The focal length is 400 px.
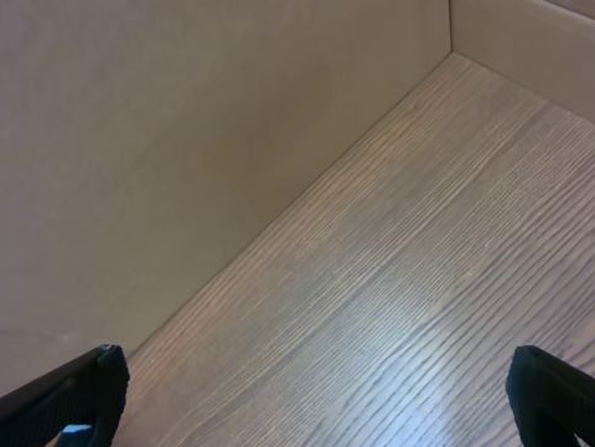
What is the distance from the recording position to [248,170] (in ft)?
1.654

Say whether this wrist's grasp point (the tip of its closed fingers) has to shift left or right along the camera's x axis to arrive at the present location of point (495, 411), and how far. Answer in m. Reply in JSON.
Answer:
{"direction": "right", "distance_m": 0.205}

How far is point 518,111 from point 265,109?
1.131 ft

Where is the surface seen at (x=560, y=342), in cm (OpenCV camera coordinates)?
(28.1, 12.6, 41.7)

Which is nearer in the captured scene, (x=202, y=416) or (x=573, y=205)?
(x=573, y=205)

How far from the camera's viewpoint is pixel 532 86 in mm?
528

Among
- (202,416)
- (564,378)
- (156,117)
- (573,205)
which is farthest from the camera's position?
(202,416)

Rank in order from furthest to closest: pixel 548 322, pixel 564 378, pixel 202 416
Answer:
1. pixel 202 416
2. pixel 548 322
3. pixel 564 378

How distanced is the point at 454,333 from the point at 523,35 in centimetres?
36.9

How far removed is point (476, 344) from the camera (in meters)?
0.444

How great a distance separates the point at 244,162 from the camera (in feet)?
1.609

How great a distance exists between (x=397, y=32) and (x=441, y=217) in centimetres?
24.3

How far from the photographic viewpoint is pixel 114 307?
518mm

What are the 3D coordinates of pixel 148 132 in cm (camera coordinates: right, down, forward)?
(-14.3, -8.7, 38.9)

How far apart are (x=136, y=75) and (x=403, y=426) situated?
17.49 inches

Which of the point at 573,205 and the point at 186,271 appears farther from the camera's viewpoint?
the point at 186,271

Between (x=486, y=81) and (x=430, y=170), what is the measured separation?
161mm

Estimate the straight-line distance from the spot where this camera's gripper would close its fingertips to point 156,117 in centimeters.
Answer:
34.8

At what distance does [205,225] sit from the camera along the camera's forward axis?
20.54 inches

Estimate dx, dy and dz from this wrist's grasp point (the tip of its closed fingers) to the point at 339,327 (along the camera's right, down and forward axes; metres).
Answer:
(0.050, 0.096, 0.414)

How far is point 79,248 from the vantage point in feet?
1.407

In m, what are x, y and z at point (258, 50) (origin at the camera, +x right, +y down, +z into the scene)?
(-0.039, -0.174, 0.403)

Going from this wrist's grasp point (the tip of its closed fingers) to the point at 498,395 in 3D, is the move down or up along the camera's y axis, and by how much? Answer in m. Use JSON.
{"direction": "down", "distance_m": 0.148}

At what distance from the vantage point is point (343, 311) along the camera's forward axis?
51.5cm

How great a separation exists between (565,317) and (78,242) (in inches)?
20.65

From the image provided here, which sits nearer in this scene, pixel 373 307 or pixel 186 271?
pixel 373 307

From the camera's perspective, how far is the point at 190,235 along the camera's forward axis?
20.32 inches
